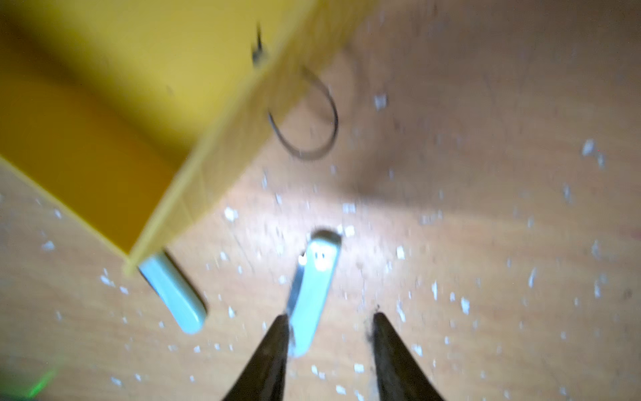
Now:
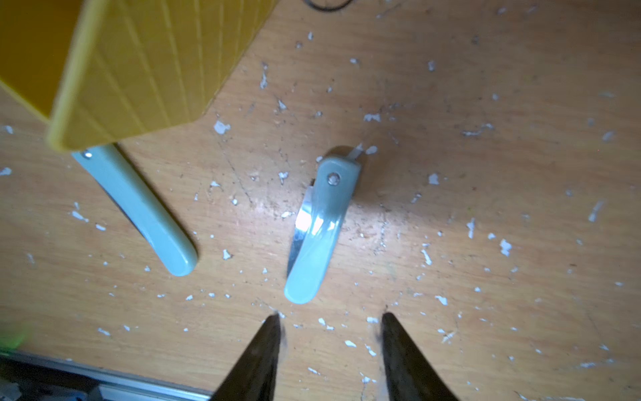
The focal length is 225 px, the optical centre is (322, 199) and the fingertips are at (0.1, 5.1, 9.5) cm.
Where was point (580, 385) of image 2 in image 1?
out of view
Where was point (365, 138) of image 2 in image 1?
[344, 223]
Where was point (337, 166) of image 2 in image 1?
[323, 245]
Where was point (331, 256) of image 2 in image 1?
[321, 313]
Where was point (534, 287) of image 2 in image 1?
[493, 338]
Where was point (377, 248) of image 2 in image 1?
[359, 307]
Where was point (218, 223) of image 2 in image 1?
[225, 286]
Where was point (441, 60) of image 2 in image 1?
[398, 169]
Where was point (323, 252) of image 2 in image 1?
[314, 310]
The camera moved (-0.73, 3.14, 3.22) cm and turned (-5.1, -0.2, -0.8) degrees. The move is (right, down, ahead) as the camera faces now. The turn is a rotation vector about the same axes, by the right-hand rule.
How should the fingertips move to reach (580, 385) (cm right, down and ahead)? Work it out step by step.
Same point in image 1: out of view, so can't triangulate
Depth by eye: about 16.8 cm
Right of the camera: about 19.3 cm
Down from the camera: about 13.0 cm
Offset = (right, down, depth) - fingertips = (19.3, 13.0, 16.8) - (0.1, 5.1, 9.5) = (19.2, 7.9, 7.3) cm
Is that point where the fingertips would close? no
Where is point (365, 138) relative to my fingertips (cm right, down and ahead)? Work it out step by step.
Same point in image 1: (344, 223)
Lens distortion: small, but non-square pixels can throw off triangulation
Depth by eye: about 11.9 cm
Right of the camera: about 2.2 cm
Down from the camera: about -3.0 cm
Offset = (right, down, depth) - fingertips = (2.2, -3.0, 11.9) - (0.1, 5.1, 9.5) = (2.1, -8.1, 2.4) cm
Is that point where the fingertips would close? no
